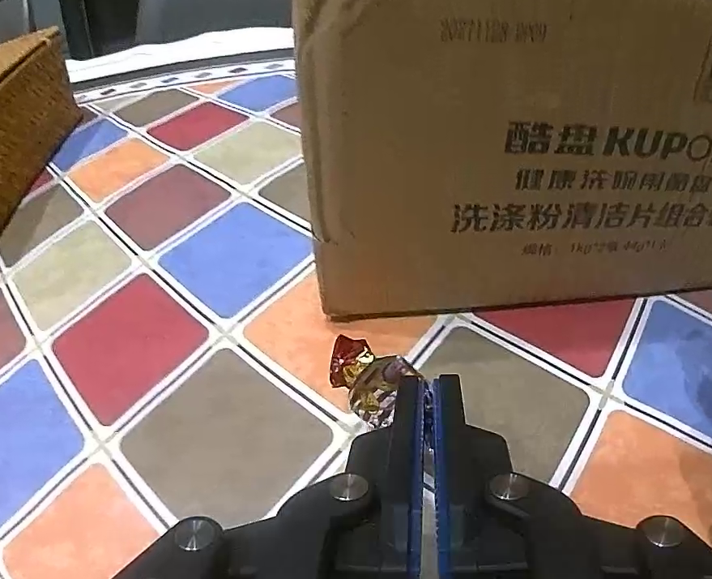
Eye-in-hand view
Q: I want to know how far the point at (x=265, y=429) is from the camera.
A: Around 18.2 centimetres.
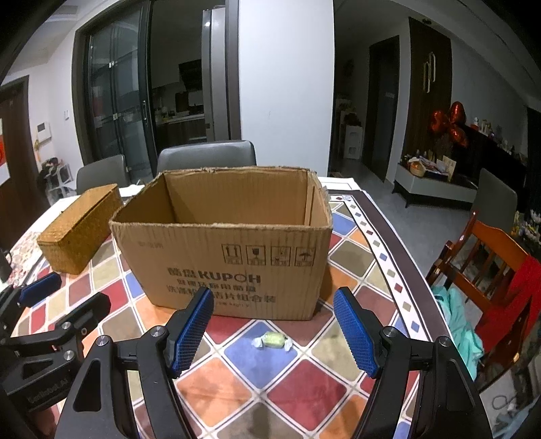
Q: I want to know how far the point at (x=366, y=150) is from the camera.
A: Around 292.6 centimetres.
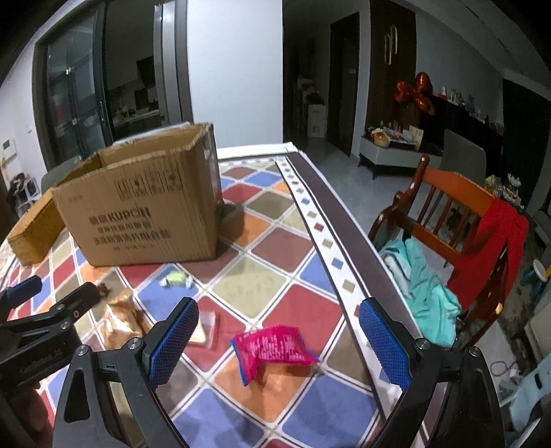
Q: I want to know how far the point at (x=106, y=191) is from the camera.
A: Around 17.2 centimetres.
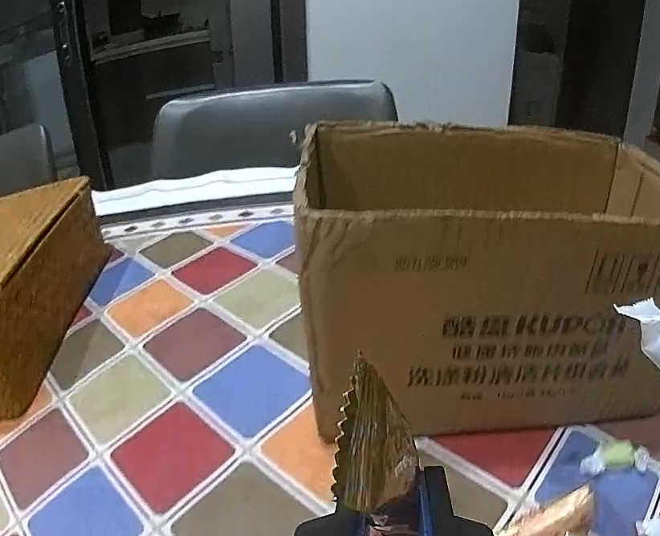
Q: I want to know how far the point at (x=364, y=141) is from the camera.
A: Around 32.4 centimetres.
